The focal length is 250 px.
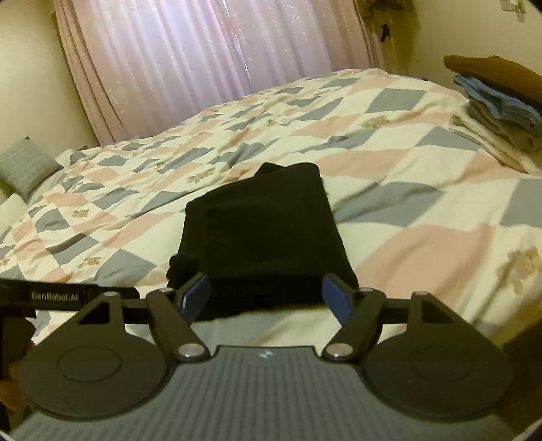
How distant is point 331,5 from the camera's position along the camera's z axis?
1462 mm

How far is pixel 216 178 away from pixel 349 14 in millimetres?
1962

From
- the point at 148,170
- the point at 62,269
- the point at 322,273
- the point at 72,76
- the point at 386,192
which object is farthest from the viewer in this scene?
the point at 72,76

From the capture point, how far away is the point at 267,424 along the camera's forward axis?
0.035m

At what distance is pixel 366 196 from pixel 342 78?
1.071 meters

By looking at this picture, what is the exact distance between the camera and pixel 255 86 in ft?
6.095

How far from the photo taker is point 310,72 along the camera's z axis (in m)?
1.806

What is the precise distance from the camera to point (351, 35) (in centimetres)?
162.3

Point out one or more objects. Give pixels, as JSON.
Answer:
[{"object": "grey cushion", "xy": [27, 166]}]

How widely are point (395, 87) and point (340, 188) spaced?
532mm

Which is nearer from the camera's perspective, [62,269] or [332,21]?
[62,269]

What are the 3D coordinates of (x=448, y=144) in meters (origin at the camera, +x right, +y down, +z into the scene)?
(0.367, -0.145, 0.399)

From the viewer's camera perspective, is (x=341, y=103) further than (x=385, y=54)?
No

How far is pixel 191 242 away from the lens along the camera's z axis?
0.308 meters

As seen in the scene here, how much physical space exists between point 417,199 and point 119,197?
2.673 feet

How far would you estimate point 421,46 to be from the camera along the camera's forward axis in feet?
4.796

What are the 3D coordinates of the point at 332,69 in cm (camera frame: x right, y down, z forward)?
(55.0, -122.3, 179.4)

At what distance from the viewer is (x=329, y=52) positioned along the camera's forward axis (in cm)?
171.1
